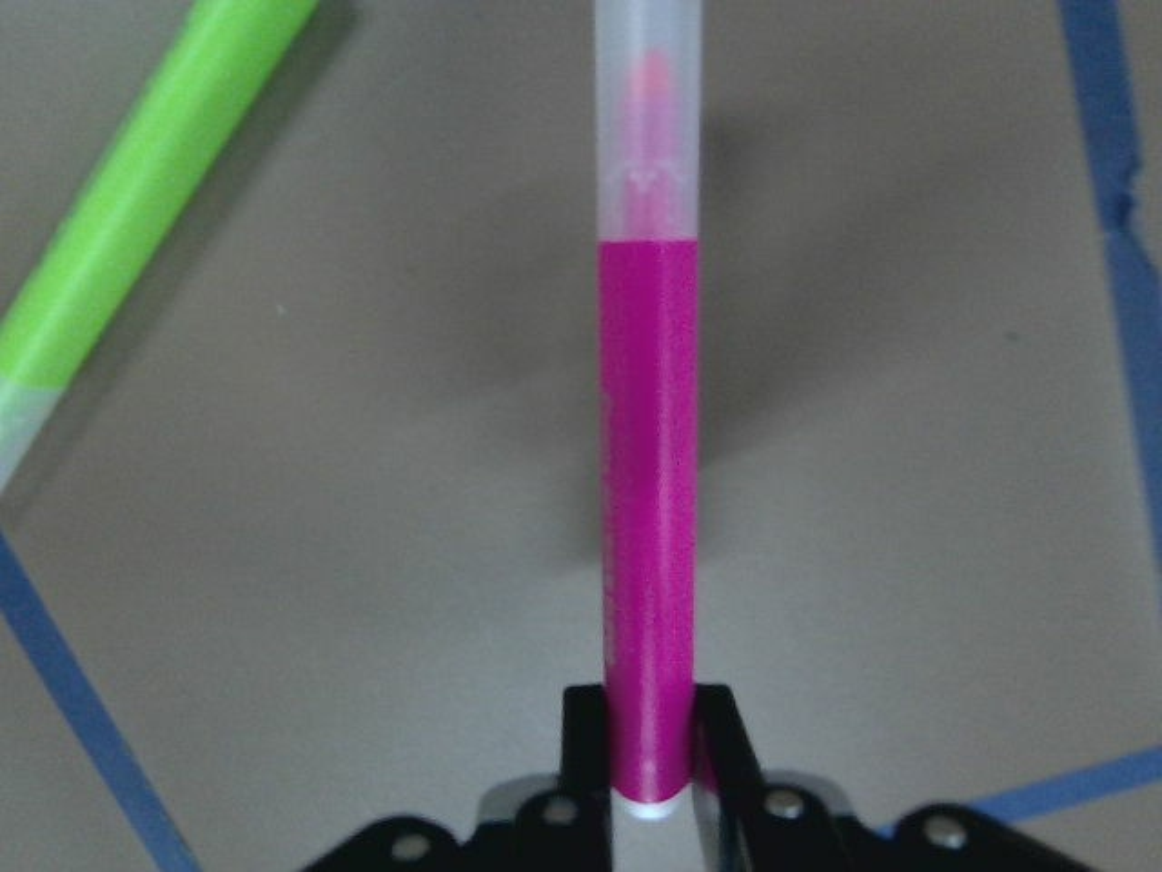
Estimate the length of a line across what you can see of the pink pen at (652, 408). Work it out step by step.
Actual size ≈ 1.4 cm
Opposite edges: (603, 408), (696, 408)
Apparent size = 696 − 603 = 93 px
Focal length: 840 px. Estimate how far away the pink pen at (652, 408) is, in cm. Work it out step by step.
Distance = focal length × actual size ÷ apparent size = 840 × 1.4 ÷ 93 = 12.6 cm
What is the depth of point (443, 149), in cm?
15.7
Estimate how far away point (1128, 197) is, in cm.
15.6
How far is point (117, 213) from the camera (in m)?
0.15
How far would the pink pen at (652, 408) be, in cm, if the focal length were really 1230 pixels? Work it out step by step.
Distance = focal length × actual size ÷ apparent size = 1230 × 1.4 ÷ 93 = 18.5 cm
